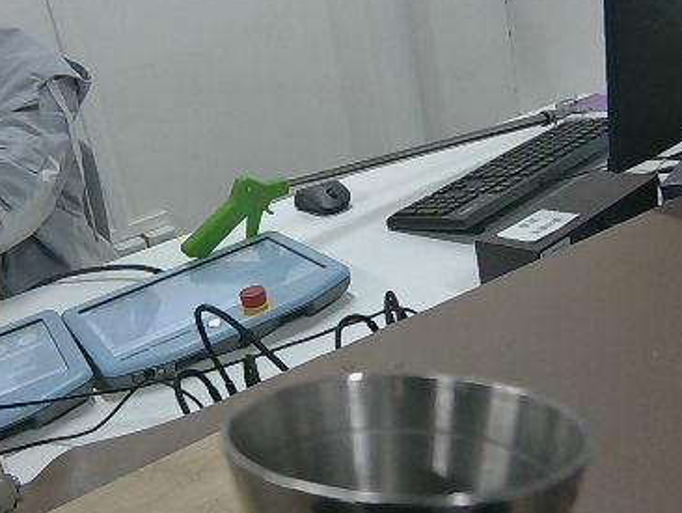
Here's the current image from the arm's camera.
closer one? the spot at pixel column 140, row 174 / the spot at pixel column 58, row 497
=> the spot at pixel column 58, row 497
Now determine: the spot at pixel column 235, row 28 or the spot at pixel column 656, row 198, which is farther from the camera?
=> the spot at pixel column 235, row 28
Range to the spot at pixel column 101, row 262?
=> 1.31m
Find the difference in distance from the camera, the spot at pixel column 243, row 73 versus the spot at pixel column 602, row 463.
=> 2.17m
